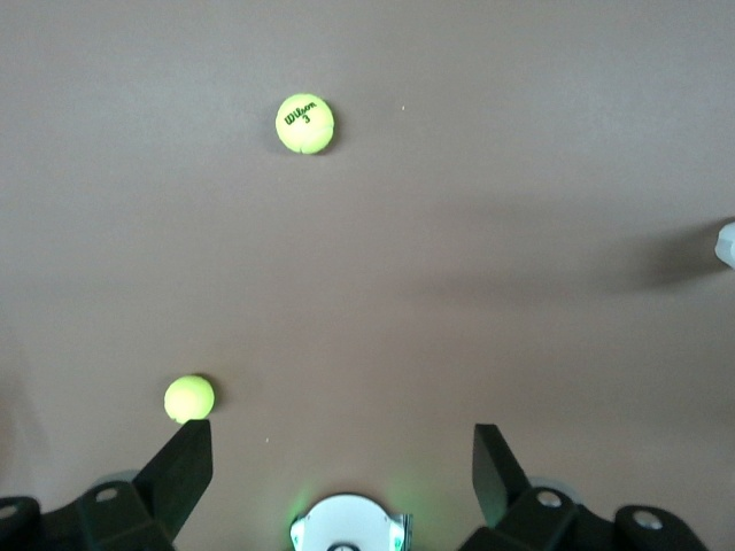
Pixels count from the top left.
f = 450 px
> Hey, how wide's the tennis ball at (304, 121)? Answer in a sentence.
The real-world width of the tennis ball at (304, 121) is close to 67 millimetres.
